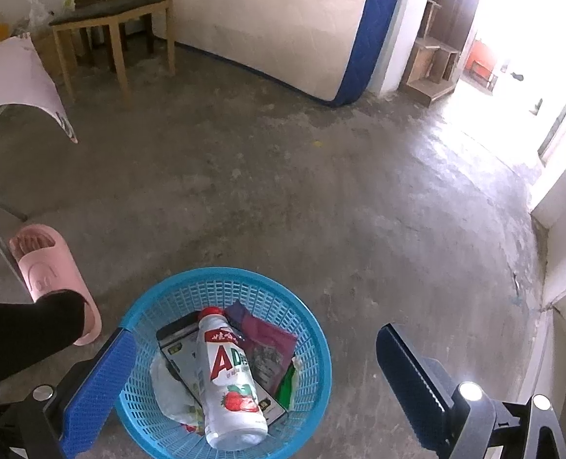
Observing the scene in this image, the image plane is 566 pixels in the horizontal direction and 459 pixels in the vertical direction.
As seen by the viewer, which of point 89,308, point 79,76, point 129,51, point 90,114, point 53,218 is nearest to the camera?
point 89,308

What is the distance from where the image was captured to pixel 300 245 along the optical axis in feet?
2.26

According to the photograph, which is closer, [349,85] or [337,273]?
[337,273]

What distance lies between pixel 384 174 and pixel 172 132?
2.276 ft

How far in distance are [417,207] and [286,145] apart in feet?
1.46

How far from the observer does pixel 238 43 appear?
47.00 inches

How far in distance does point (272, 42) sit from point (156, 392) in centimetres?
127.0

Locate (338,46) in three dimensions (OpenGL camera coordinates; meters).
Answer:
(0.215, 0.669, -0.937)

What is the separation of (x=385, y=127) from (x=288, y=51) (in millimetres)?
494

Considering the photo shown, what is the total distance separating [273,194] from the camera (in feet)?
2.56

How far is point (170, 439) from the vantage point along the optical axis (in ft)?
0.90

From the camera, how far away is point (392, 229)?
76.1cm

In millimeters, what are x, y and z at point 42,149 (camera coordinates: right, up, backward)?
(-859, 311, -801)

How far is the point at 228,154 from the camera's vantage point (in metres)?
0.85

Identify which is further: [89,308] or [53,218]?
[53,218]

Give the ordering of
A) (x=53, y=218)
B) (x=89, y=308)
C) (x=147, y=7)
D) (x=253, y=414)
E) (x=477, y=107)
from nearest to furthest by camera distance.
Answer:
(x=253, y=414)
(x=89, y=308)
(x=53, y=218)
(x=147, y=7)
(x=477, y=107)

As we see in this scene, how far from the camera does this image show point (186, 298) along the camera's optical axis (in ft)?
1.25

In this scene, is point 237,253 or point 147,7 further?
point 147,7

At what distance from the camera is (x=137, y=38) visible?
1.60m

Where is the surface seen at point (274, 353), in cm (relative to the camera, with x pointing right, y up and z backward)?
(-0.9, -16.7, -38.1)

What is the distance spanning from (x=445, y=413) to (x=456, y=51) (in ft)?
6.92

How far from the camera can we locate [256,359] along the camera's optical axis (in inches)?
15.52

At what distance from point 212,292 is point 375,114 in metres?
1.08
